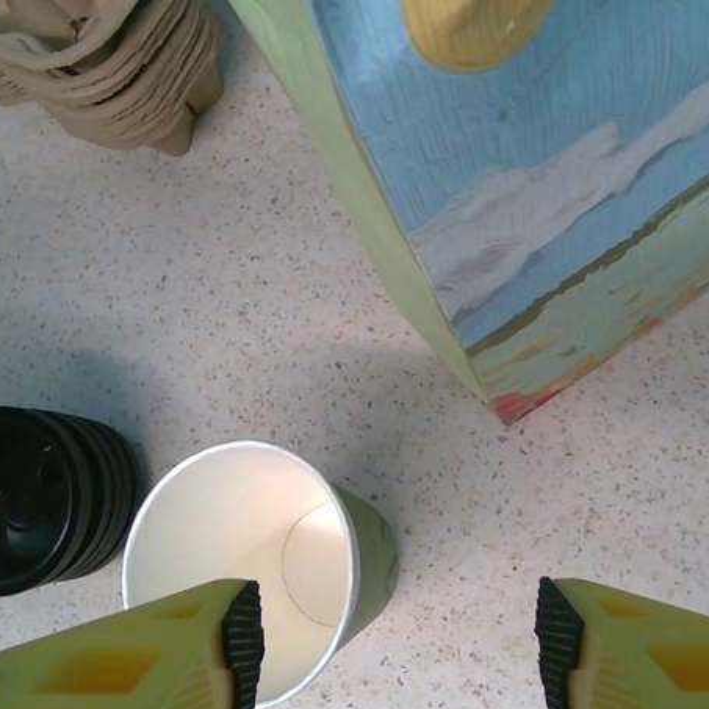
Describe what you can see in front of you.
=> I'm looking down at a pale, speckled surface with an open cup, a stack of black plastic lids and some brown cardboard carriers on it. There's also a box-like object with a painted landscape on its side. The two yellow-green fingers of my gripper show at the bottom of the view.
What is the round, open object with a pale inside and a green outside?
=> A paper cup
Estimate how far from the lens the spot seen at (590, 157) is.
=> About 13 centimeters.
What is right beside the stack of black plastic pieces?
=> The open paper cup
